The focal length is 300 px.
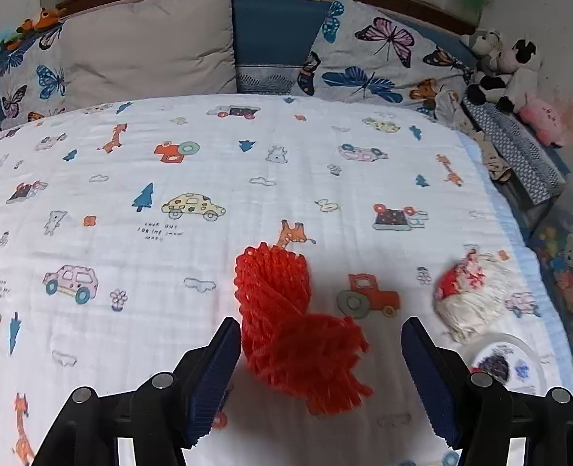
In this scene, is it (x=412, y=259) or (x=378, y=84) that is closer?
(x=412, y=259)

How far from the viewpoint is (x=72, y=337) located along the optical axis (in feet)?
0.495

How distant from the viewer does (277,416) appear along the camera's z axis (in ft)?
0.465

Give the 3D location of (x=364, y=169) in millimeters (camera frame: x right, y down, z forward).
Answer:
(75, -62, 277)

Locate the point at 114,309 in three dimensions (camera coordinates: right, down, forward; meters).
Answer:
(-0.115, 0.048, 0.168)

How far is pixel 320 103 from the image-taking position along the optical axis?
0.353 metres

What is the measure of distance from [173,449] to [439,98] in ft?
3.497

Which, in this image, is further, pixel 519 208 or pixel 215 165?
pixel 519 208

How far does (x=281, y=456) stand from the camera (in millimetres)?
128

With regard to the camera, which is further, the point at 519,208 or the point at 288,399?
the point at 519,208

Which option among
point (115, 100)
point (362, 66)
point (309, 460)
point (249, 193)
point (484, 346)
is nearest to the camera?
point (309, 460)

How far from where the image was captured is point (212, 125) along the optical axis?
0.296 meters

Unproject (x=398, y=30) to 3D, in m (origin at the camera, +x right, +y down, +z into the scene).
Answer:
(0.351, -0.689, 0.779)

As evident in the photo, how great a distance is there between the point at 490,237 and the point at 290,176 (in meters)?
0.203

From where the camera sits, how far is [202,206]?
22.7 centimetres

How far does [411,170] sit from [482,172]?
120 millimetres

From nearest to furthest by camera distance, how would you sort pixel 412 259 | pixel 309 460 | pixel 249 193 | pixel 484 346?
pixel 309 460
pixel 484 346
pixel 412 259
pixel 249 193

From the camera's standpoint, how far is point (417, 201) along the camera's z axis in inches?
10.21

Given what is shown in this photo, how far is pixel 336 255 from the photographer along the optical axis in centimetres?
21.2

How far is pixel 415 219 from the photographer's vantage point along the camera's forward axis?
0.243 meters

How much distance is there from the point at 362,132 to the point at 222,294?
24.2cm

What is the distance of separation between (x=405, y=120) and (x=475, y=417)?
1.242ft

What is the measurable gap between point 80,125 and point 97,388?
12.18 inches
